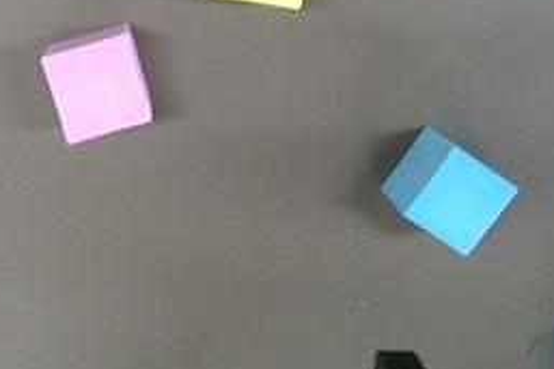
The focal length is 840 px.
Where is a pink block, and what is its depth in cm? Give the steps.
Pixel: (93, 72)
Endpoints: (84, 37), (110, 133)
Span in pixels = √((110 - 84)² + (133 - 37)²) = 99 px
True span ≈ 6.7 cm
Distance = focal length · true span / span in pixels = 840 · 6.7 / 99 = 56.8 cm
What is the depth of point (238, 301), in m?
0.666
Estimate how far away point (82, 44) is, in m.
0.574
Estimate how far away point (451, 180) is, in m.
0.588
